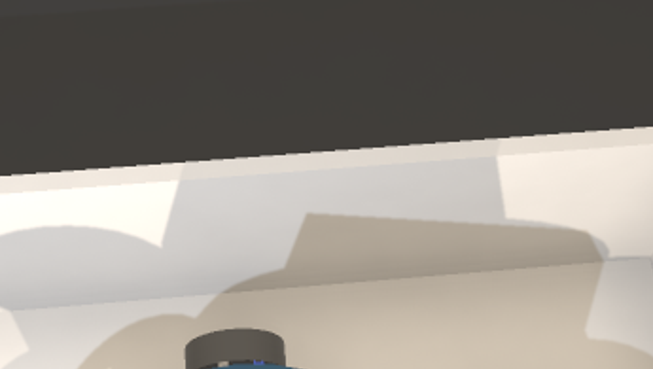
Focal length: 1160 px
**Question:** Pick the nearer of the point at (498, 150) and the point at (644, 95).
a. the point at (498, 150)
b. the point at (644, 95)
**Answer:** a.

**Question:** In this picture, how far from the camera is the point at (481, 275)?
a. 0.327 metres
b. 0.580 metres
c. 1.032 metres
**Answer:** b.

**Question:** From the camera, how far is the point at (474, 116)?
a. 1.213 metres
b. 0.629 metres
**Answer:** b.

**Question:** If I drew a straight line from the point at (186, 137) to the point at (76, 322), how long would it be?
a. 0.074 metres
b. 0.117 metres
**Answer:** b.

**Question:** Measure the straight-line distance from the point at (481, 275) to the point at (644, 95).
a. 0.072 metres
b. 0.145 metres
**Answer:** b.

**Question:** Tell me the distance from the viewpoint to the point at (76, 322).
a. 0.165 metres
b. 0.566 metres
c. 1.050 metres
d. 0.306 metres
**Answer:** b.

